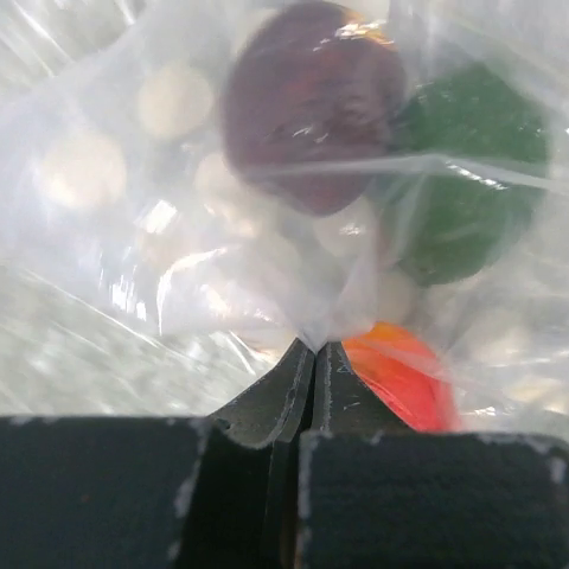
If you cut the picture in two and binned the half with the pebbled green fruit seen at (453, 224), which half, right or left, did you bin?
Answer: right
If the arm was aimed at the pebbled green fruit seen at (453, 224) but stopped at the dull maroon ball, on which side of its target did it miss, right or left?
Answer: left
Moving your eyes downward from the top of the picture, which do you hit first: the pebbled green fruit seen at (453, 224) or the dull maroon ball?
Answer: the dull maroon ball
